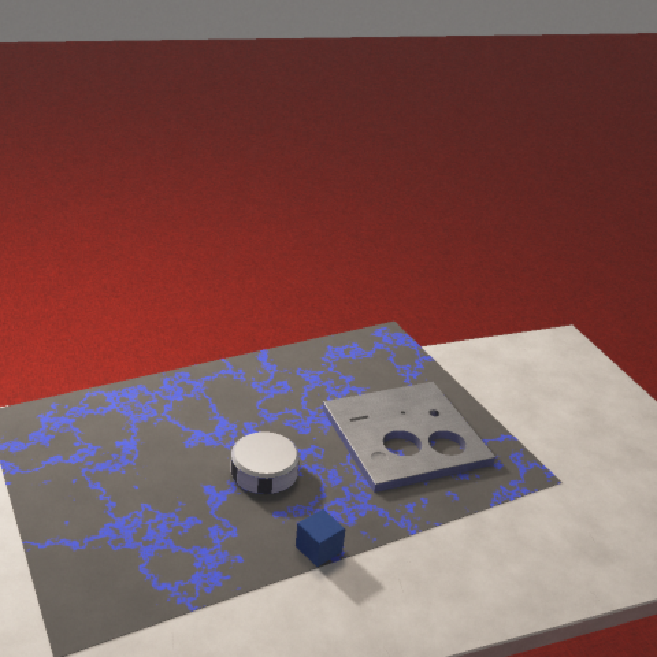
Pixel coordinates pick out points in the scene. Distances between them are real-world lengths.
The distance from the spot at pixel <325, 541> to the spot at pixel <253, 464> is 14.7 cm.
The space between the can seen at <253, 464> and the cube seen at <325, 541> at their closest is 7.5 cm.
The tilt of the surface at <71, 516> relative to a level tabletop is 0°.
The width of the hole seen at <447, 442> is 5.1 cm.
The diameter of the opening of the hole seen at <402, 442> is 5.2 cm.
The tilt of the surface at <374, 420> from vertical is 89°.
